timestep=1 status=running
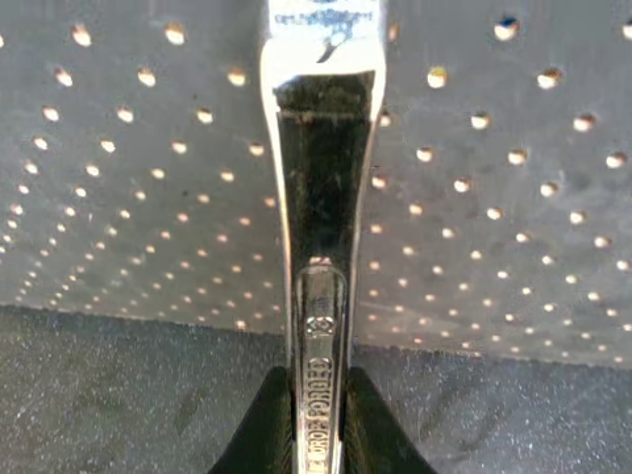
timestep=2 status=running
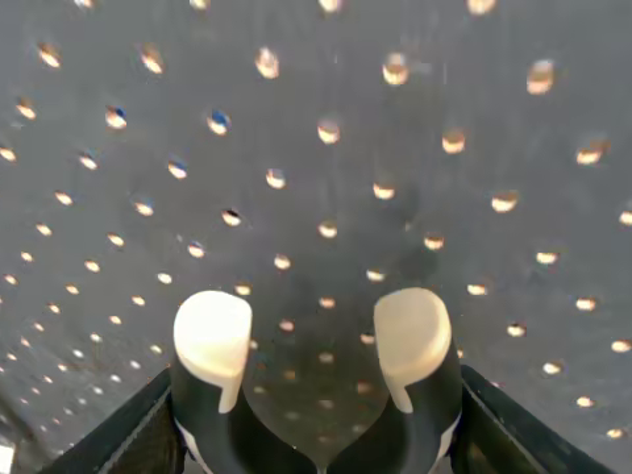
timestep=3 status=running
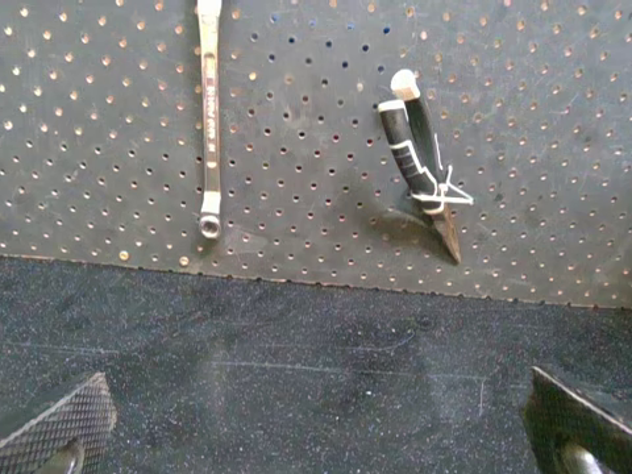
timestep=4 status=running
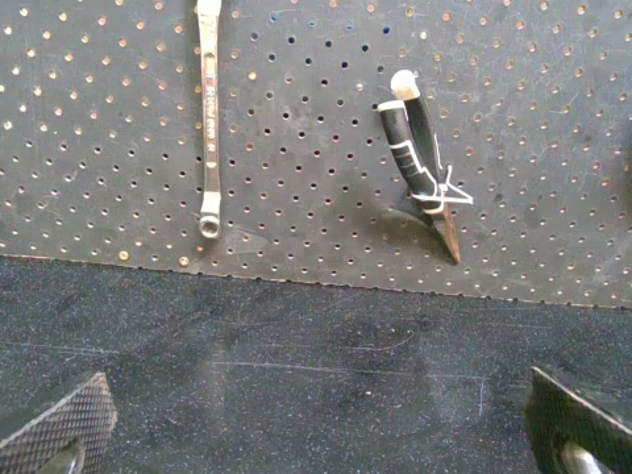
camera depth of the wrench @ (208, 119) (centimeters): 31
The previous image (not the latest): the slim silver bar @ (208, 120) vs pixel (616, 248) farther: pixel (616, 248)
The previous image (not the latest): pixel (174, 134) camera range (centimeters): 32
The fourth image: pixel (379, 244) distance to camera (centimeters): 36
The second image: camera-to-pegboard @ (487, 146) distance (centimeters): 9
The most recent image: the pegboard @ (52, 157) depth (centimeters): 33
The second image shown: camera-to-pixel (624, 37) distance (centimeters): 8
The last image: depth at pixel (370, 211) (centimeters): 35
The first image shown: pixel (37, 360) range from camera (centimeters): 27
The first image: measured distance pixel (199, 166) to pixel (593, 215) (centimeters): 13
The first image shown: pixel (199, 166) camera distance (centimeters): 15
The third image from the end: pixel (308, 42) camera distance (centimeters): 9
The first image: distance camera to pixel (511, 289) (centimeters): 18
